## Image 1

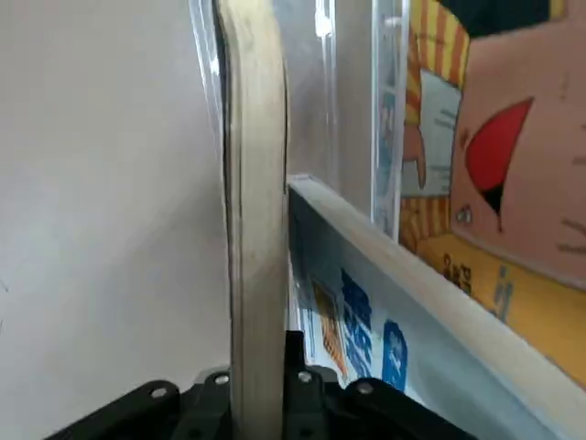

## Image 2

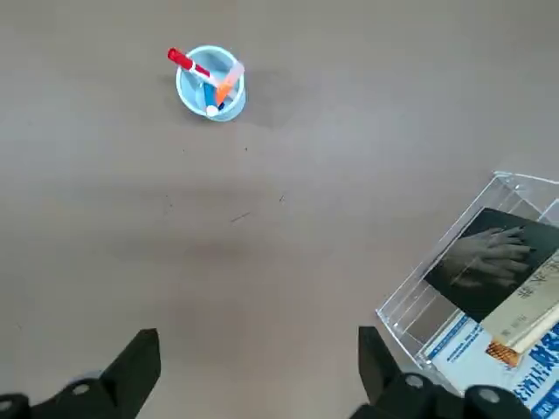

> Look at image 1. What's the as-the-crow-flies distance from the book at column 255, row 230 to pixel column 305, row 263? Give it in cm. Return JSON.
{"estimate_cm": 15.9}
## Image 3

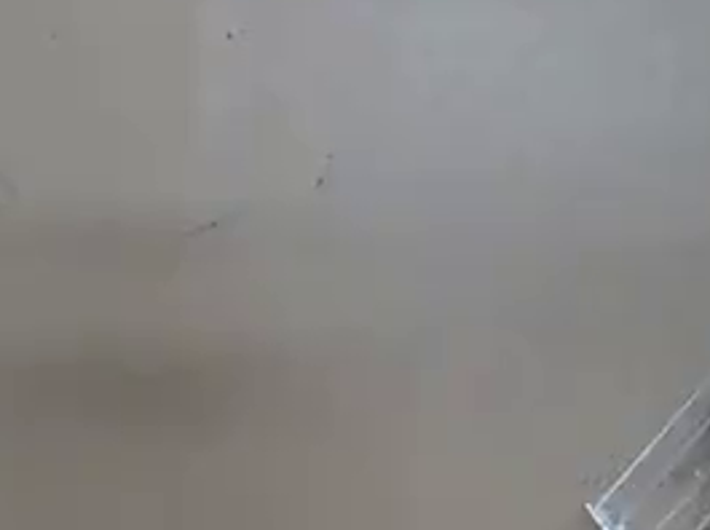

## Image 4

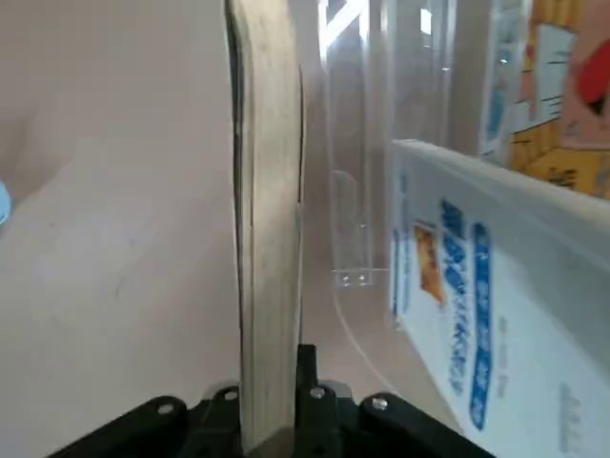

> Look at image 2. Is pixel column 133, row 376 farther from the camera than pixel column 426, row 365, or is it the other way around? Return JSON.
{"estimate": "pixel column 426, row 365"}
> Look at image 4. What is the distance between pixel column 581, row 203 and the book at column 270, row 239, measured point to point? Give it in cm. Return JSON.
{"estimate_cm": 12.7}
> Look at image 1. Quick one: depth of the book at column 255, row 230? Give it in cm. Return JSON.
{"estimate_cm": 8.0}
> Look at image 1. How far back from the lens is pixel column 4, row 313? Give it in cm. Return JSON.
{"estimate_cm": 39.7}
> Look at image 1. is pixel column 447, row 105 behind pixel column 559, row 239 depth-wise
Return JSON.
{"estimate": true}
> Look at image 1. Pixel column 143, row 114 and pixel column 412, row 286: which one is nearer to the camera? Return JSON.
{"estimate": "pixel column 412, row 286"}
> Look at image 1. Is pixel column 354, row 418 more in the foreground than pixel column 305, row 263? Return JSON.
{"estimate": true}
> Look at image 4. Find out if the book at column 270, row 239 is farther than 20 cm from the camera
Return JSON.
{"estimate": false}
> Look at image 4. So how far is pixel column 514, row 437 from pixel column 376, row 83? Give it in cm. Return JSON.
{"estimate_cm": 31.5}
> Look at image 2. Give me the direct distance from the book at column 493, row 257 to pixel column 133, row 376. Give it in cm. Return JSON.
{"estimate_cm": 51.7}
